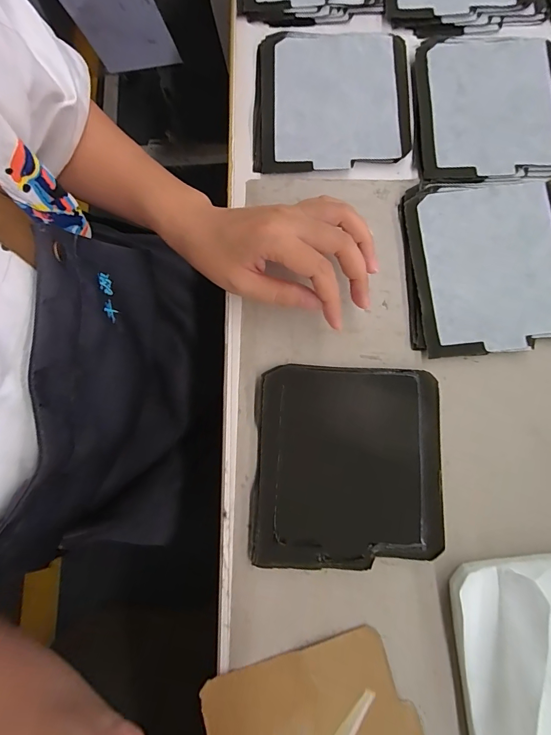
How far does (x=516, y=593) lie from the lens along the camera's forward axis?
25.1cm

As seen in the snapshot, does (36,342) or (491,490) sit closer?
(36,342)

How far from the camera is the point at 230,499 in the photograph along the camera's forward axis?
0.975ft

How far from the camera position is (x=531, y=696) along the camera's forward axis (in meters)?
0.24

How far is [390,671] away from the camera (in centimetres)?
27.2

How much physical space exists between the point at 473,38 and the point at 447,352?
0.29 m

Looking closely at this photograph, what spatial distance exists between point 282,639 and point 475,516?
0.16 meters

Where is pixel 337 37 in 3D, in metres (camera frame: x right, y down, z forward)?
(0.057, -0.302, 0.319)

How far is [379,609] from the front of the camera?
10.92 inches

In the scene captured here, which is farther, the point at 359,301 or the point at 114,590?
the point at 114,590

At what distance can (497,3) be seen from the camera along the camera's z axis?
1.005 feet

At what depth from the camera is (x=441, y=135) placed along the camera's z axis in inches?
12.05

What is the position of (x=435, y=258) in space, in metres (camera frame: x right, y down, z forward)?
(0.131, -0.090, 0.296)

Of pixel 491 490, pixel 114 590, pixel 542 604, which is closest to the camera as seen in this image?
pixel 542 604

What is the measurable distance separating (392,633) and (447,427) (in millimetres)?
145

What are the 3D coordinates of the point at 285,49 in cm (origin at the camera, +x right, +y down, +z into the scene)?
(1.0, -28.9, 32.1)

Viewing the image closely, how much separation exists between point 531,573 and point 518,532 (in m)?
0.03

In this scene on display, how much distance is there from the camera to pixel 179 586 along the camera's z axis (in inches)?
25.93

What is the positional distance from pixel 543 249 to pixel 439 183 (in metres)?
0.10

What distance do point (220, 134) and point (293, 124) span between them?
2.703 feet

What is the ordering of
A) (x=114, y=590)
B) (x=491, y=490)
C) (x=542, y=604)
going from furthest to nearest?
(x=114, y=590) > (x=491, y=490) > (x=542, y=604)

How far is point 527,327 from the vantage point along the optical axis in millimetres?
278
